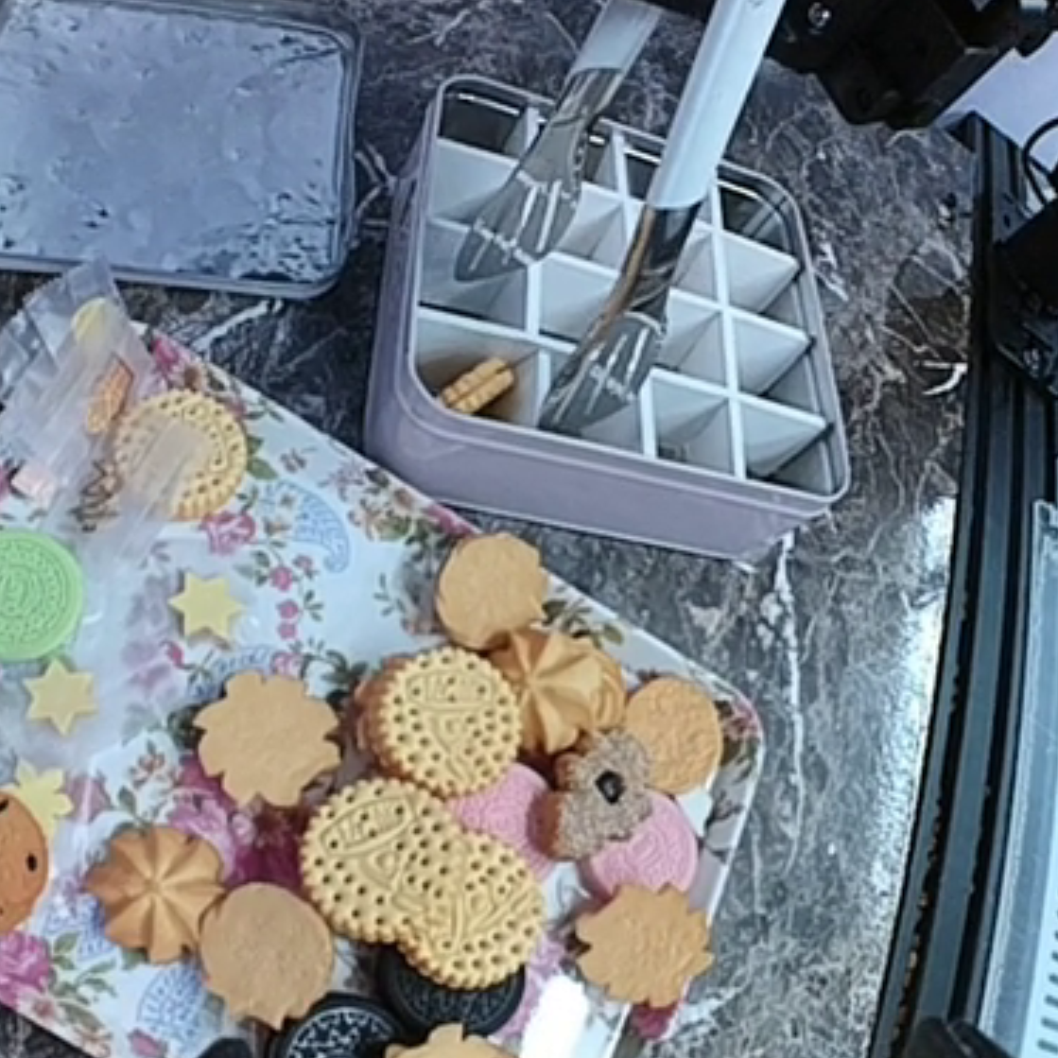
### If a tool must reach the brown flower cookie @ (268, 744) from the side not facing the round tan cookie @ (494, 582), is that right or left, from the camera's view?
left

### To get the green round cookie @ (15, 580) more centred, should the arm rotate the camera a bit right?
no

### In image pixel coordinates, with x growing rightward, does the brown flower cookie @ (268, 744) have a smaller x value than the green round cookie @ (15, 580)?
no

